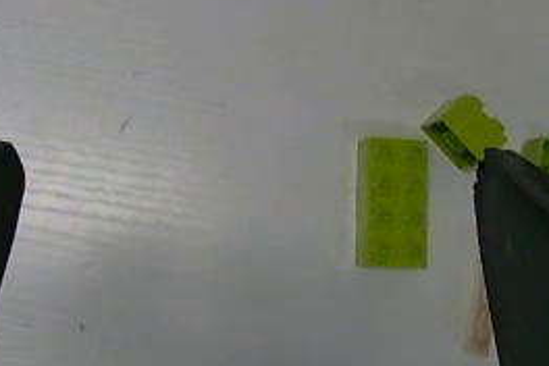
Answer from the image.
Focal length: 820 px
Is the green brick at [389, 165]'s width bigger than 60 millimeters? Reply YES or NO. NO
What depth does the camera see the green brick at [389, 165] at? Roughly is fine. 40 centimeters
